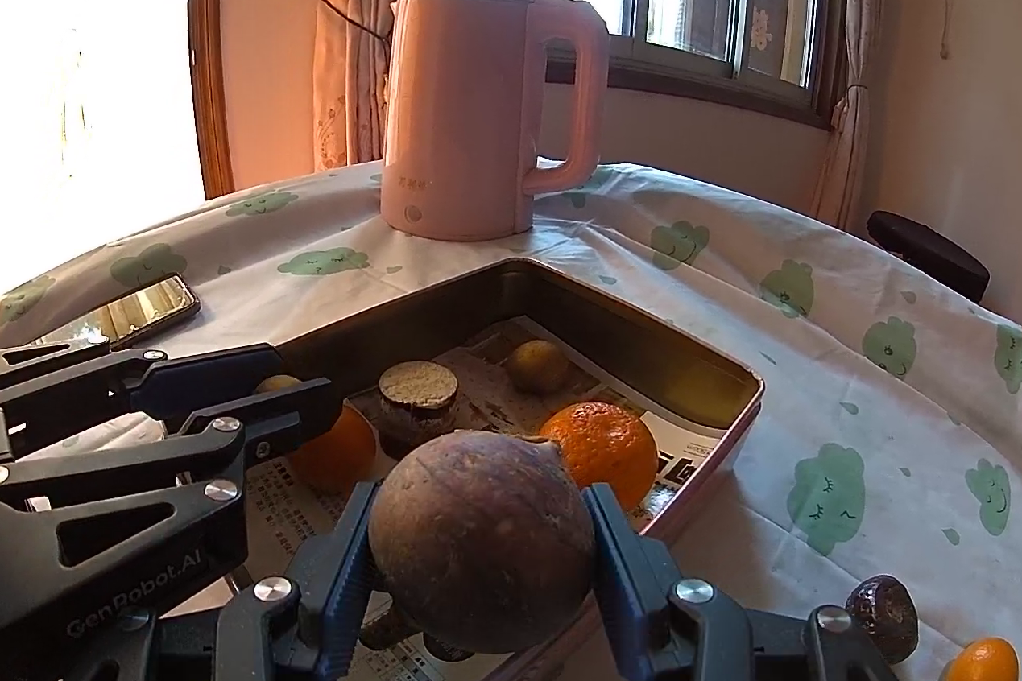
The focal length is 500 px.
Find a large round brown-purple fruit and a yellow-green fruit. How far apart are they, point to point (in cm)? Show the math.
Large round brown-purple fruit: pixel (484, 540), depth ~ 8.2 cm
Yellow-green fruit: pixel (536, 365), depth ~ 22.7 cm
Difference across the image ~ 4.0 cm
Depth difference = 22.7 - 8.2 = 14.5 cm
Straight-line distance = sqrt(difference across the image**2 + depth difference**2) = sqrt(4.0**2 + 14.5**2) = 15.0 cm
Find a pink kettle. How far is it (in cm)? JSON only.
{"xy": [486, 109], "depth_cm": 34.6}
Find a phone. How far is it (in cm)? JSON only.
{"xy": [144, 311], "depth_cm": 28.7}
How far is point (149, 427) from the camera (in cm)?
20.2
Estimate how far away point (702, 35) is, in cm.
129.8
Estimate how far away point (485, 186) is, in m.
0.380
